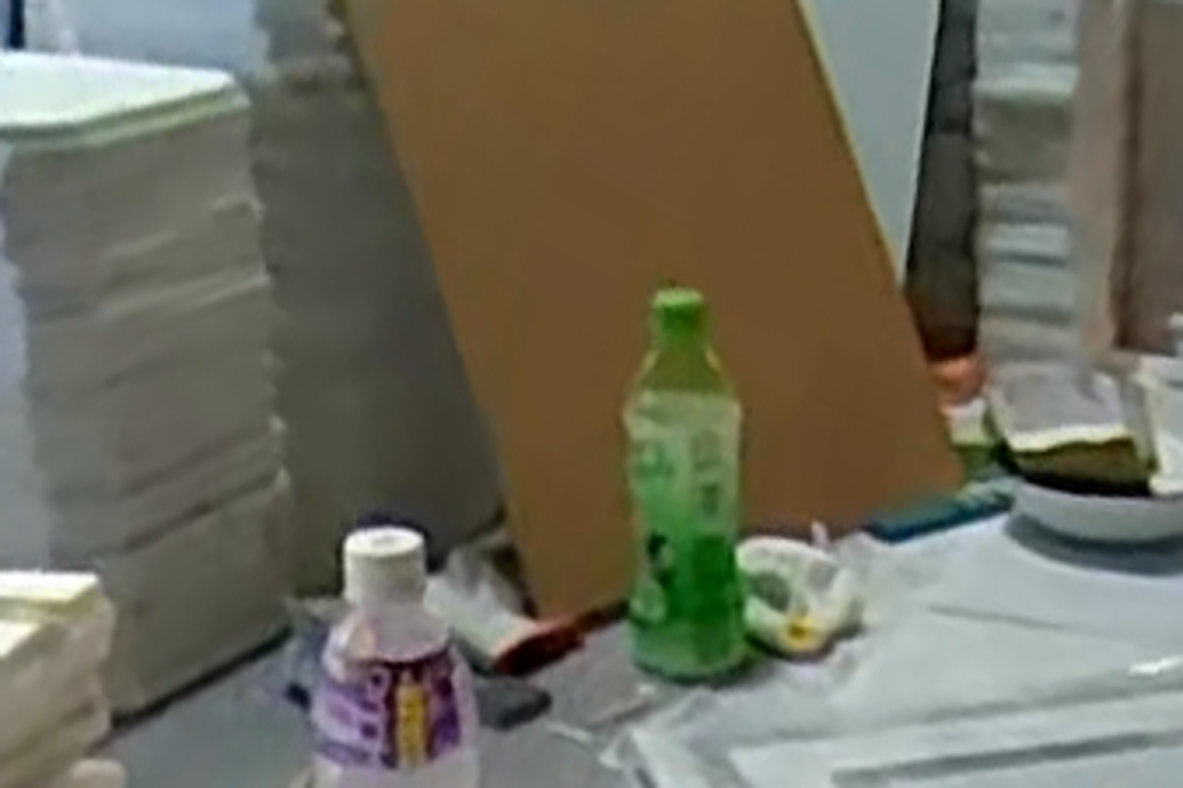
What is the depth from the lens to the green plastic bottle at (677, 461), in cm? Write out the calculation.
Edge pixels: (677, 287), (690, 682)
Actual size across the view ~ 22.0 cm
Size in the image = sqrt((690 - 677)**2 + (682 - 287)**2) = 395 px
Focal length ~ 2370 px
Depth = focal length * actual size / size in the image = 2370 * 22.0 / 395 = 132.0 cm
